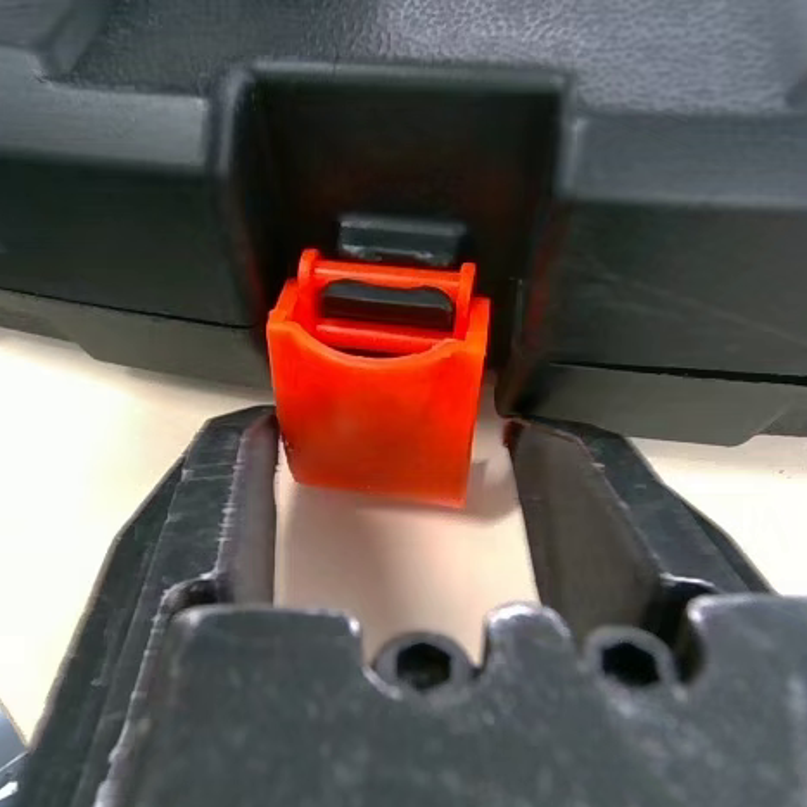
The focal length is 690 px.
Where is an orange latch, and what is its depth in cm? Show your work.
Location: (377, 346)
Edges: (269, 359), (480, 388)
Size in pixels = √((480 − 269)² + (388 − 359)²) = 213 px
Physical size ≈ 2.6 cm
Distance from the camera = focal length × physical size / size in pixels = 690 × 2.6 / 213 = 8.4 cm
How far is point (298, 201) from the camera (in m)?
0.082
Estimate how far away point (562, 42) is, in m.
0.066
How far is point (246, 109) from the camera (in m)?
0.068
